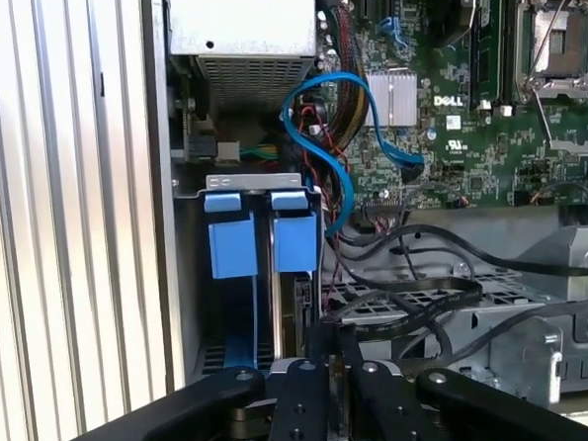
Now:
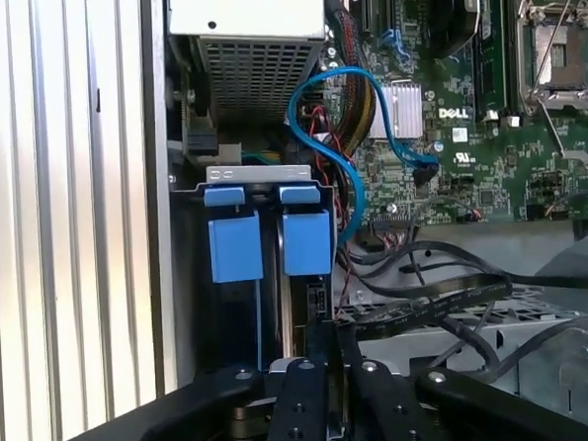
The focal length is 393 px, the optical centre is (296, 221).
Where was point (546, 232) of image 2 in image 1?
[532, 216]
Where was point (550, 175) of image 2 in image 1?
[539, 163]
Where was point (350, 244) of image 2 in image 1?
[344, 226]
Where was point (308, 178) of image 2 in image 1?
[299, 185]
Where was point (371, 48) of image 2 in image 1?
[369, 35]
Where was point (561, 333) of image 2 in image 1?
[527, 320]
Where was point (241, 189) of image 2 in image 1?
[237, 195]
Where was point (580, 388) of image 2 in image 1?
[538, 368]
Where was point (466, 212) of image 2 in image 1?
[455, 198]
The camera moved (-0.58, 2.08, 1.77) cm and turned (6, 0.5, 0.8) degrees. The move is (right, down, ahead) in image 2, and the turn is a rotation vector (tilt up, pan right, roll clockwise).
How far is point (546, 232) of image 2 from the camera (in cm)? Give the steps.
Same point in image 1: (532, 216)
Lens distortion: small
Corrected for the turn = (532, 216) rotated by (-6, -0.5, -0.8) degrees = (528, 254)
Parallax in y = 254 - 232 = 22 px
Pixels from centre = 254 - 221 = 33 px
Depth = (focal length * move down - pixels from centre * move ahead) / parallax = (393 * 2.08 - 33 * 1.77) / 22 = (817.44 - 58.41) / 22 = 759.03 / 22 = 34.5 cm
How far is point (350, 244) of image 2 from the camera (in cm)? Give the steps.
Same point in image 1: (344, 226)
Lens distortion: small
Corrected for the turn = (344, 226) rotated by (-6, -0.5, -0.8) degrees = (341, 267)
Parallax in y = 267 - 244 = 23 px
Pixels from centre = 267 - 221 = 46 px
Depth = (focal length * move down - pixels from centre * move ahead) / parallax = (393 * 2.08 - 46 * 1.77) / 23 = (817.44 - 81.42) / 23 = 736.02 / 23 = 32.0 cm
